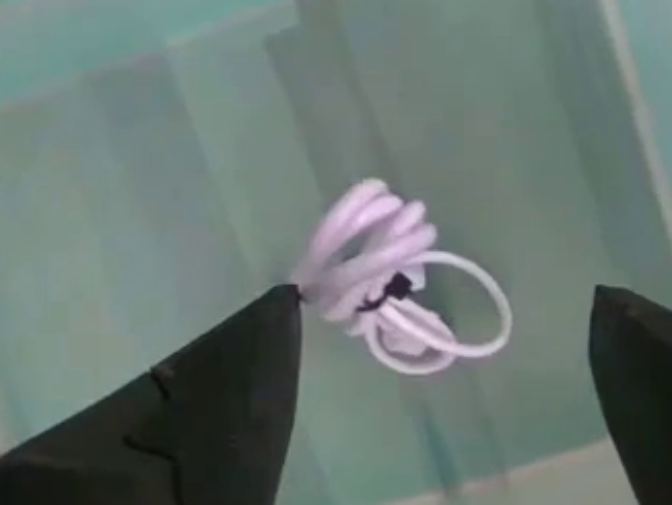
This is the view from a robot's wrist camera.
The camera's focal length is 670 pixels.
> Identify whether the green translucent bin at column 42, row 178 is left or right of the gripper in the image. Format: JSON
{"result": "left"}
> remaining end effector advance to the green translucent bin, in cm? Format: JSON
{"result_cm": 11.2}
